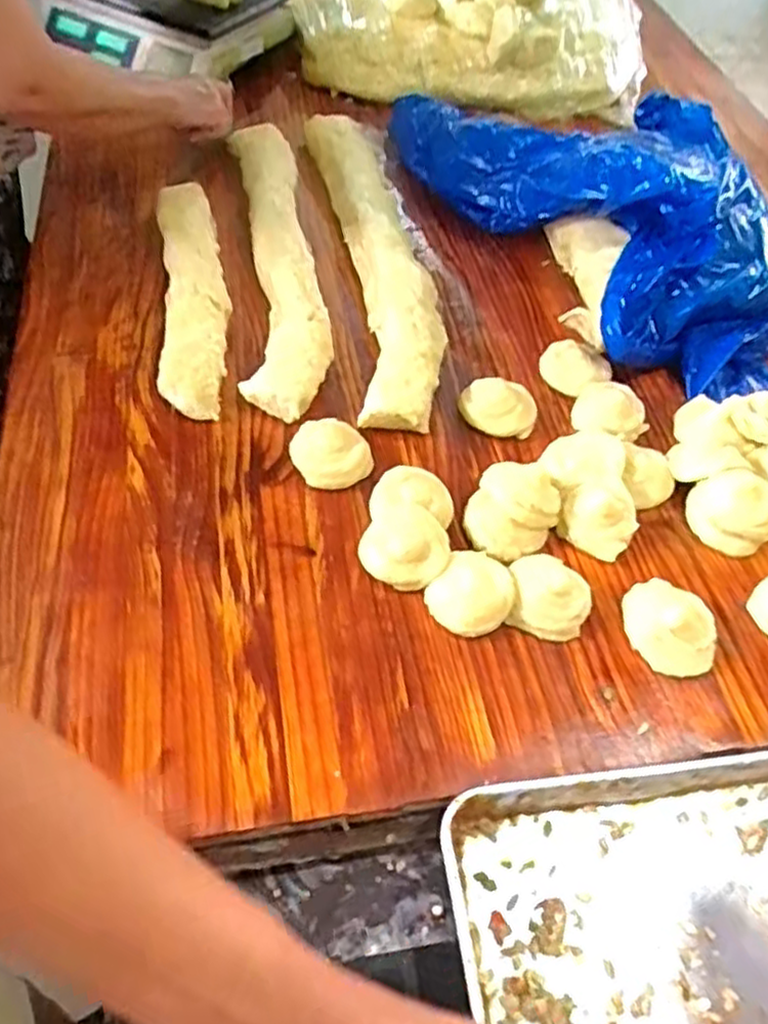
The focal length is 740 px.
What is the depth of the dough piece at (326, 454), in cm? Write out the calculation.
Opposite edges: (289, 454), (372, 454)
True size ≈ 8.5 cm
Size in pixels = 372 - 289 = 83 px
Depth = focal length × true size / size in pixels = 740 × 8.5 / 83 = 75.8 cm
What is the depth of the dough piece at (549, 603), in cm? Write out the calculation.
Opposite edges: (548, 554), (548, 641)
True size ≈ 7.9 cm
Size in pixels = 641 - 554 = 87 px
Depth = focal length × true size / size in pixels = 740 × 7.9 / 87 = 67.2 cm
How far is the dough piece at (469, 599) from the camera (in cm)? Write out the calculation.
Opposite edges: (497, 561), (445, 629)
True size ≈ 7.8 cm
Size in pixels = √((497 - 445)² + (629 - 561)²) = 86 px
Depth = focal length × true size / size in pixels = 740 × 7.8 / 86 = 67.1 cm
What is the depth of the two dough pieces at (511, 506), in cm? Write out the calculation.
Opposite edges: (508, 461), (508, 564)
True size ≈ 9.9 cm
Size in pixels = 564 - 461 = 103 px
Depth = focal length × true size / size in pixels = 740 × 9.9 / 103 = 71.1 cm
